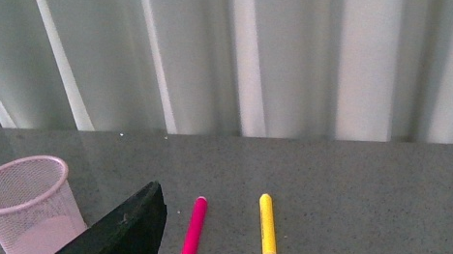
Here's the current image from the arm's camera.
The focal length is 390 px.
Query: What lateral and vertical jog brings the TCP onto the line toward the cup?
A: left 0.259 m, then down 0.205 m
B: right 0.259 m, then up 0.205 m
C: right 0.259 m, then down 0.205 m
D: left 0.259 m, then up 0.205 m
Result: A
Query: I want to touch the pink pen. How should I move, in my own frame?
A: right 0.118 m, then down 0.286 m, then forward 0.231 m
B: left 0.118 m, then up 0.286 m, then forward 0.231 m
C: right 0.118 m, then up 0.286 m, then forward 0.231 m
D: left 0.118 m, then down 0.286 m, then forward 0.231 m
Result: D
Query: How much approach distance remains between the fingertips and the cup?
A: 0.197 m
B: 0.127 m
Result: A
